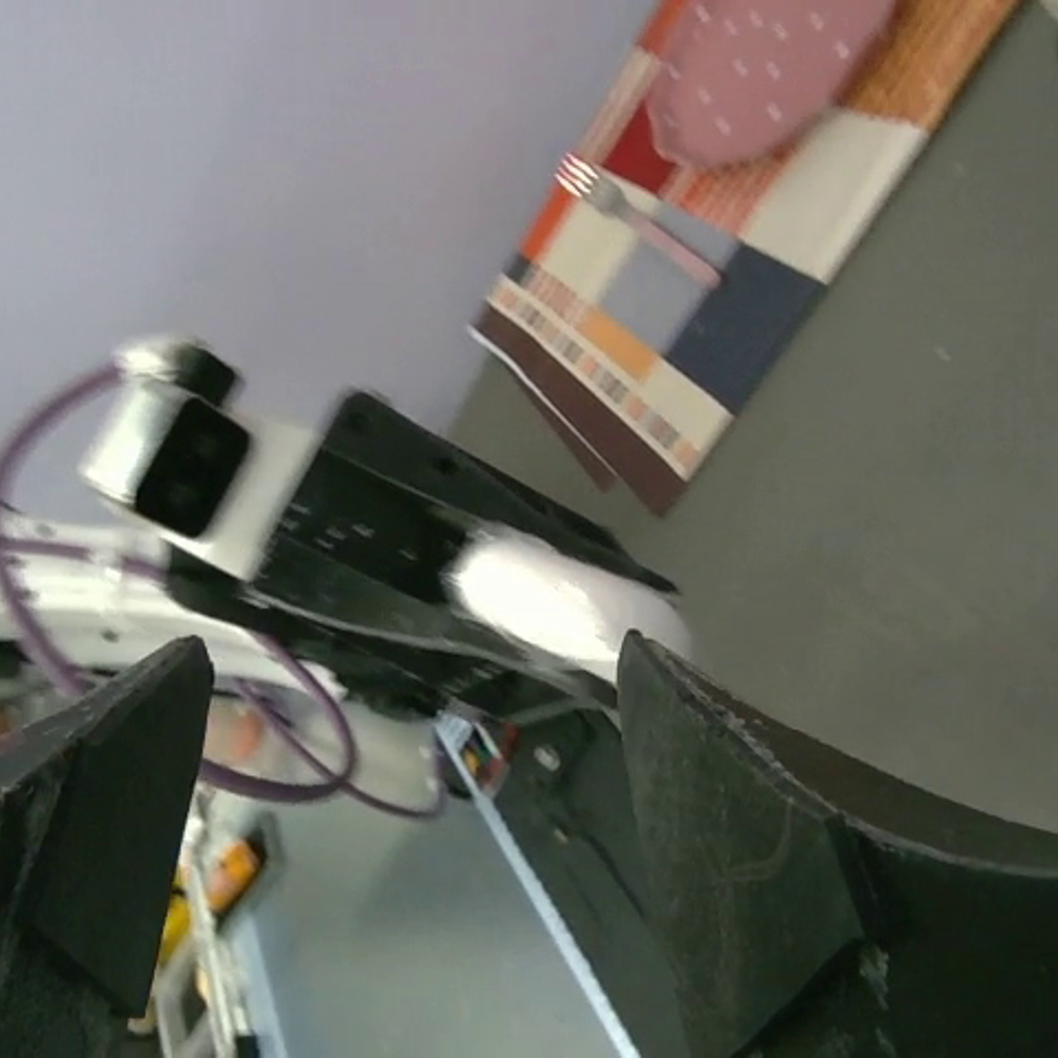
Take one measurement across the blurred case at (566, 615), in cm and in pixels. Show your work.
Physical span ≈ 2.3 cm
Edges: (551, 652), (589, 565)
Apparent span = √((589 - 551)² + (652 - 565)²) = 95 px
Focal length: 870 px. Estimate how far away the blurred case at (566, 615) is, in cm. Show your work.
Depth = focal length · physical span / apparent span = 870 · 2.3 / 95 = 21.1 cm
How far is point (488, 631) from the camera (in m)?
0.237
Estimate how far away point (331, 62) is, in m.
0.678
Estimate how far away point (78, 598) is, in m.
0.435
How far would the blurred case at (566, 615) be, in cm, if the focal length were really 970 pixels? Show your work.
Depth = focal length · physical span / apparent span = 970 · 2.3 / 95 = 23.5 cm
